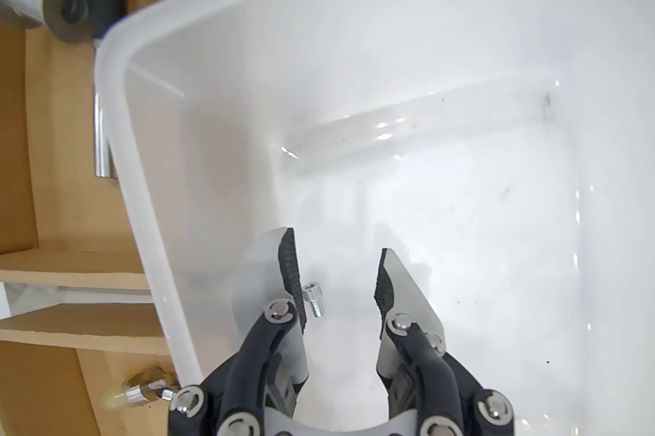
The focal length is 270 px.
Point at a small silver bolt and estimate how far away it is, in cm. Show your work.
Position in the image: (315, 298)
Edges: (311, 282), (314, 316)
Size in the image = sqrt((314 - 311)**2 + (316 - 282)**2) = 34 px
Real size ~ 2.3 cm
Depth = focal length * real size / size in the image = 270 * 2.3 / 34 = 18.3 cm
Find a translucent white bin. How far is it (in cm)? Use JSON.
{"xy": [118, 121], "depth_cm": 9.2}
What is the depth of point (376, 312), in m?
0.18
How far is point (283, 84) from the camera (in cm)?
16.7
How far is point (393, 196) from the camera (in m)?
0.16
